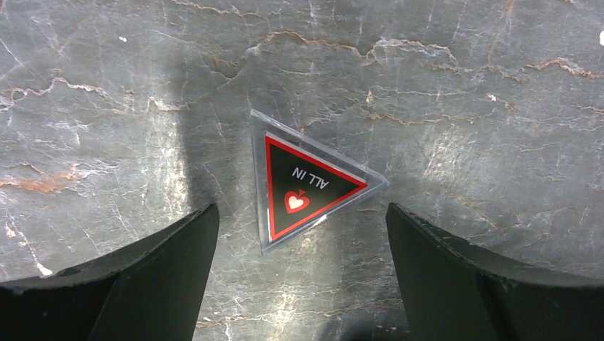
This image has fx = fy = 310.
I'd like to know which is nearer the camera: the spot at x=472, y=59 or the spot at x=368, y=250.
The spot at x=472, y=59

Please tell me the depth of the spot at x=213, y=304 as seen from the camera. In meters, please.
0.177 m

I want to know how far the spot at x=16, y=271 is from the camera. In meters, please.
0.154 m

